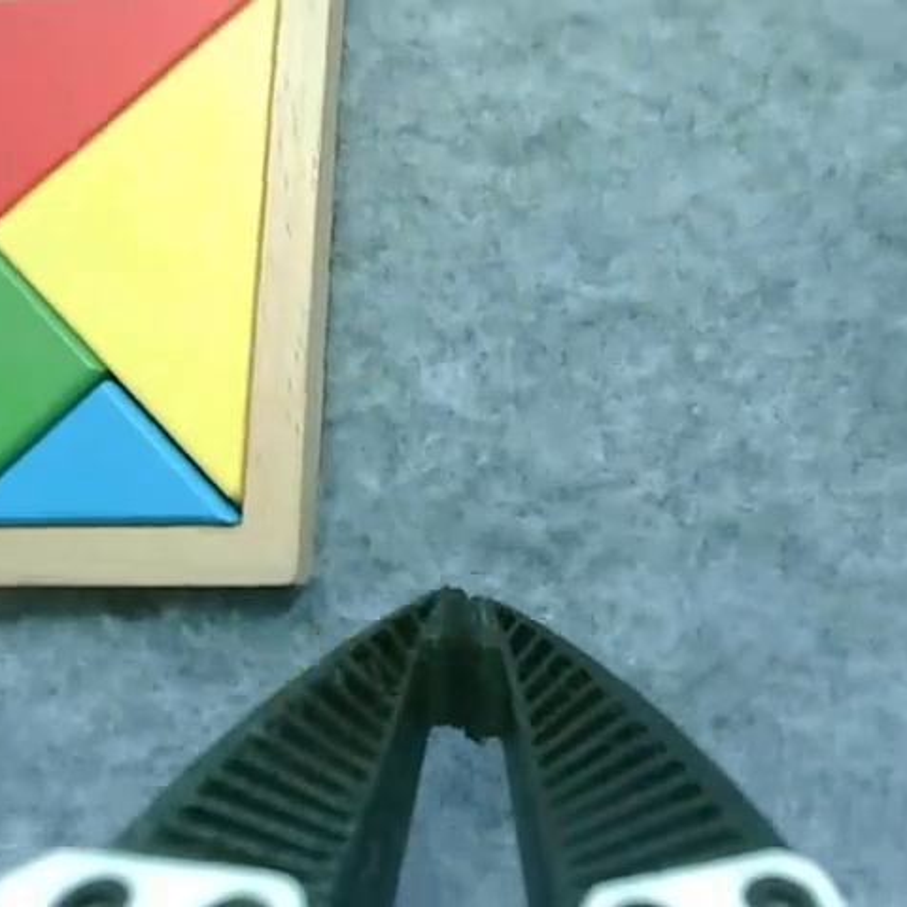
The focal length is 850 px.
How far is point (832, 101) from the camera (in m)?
0.149
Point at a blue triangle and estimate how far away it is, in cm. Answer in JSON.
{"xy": [104, 467], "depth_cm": 13.8}
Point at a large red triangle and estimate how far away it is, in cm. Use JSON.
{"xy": [6, 84], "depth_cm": 15.4}
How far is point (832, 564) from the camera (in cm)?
13.4
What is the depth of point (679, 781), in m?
0.088
